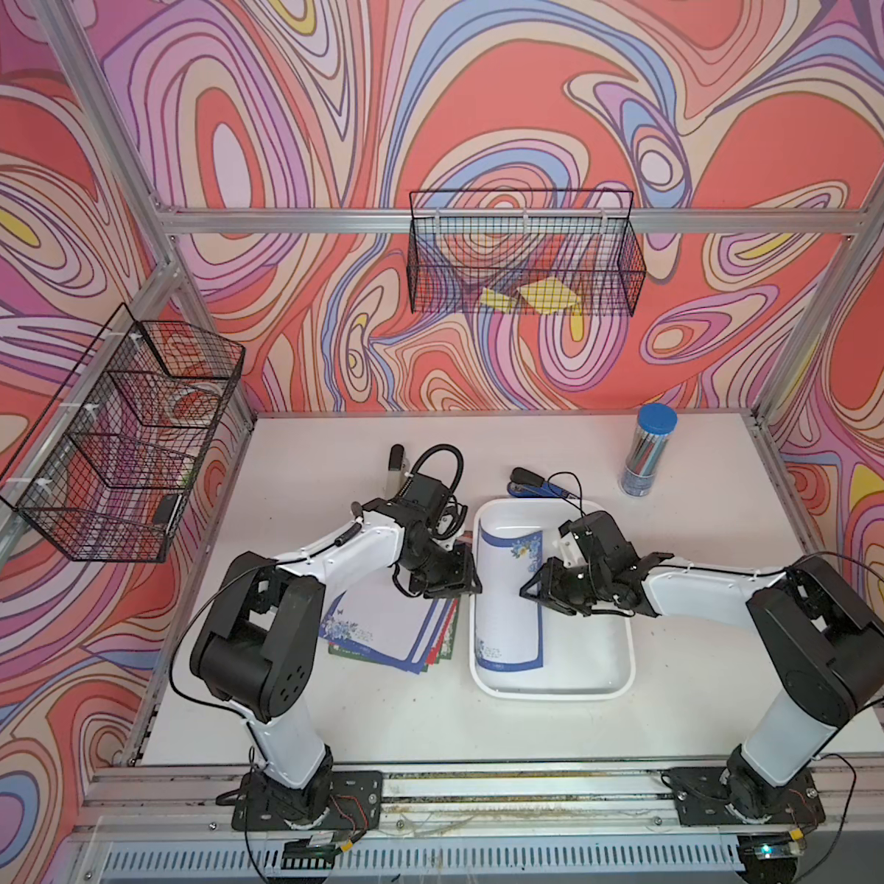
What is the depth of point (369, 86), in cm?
79.1
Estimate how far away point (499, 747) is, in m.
0.801
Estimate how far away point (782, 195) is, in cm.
91.2
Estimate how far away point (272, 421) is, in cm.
124.6
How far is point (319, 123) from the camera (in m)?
0.825
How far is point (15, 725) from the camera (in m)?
0.645
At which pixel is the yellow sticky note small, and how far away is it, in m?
(503, 303), 0.850 m
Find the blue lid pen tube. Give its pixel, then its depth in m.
(657, 422), 0.949 m
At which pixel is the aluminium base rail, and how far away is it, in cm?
(205, 824), 72.8 cm
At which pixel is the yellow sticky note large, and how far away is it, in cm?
(548, 295), 92.5 cm
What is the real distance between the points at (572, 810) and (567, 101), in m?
1.025
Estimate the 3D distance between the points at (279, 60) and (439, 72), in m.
0.226
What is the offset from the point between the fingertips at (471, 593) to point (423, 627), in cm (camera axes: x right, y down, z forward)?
-8.2, 6.1, 1.5
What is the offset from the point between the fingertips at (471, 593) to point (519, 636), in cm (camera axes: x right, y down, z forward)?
7.8, 6.6, -1.6
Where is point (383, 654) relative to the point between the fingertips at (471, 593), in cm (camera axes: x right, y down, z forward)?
-14.3, 9.5, -1.7
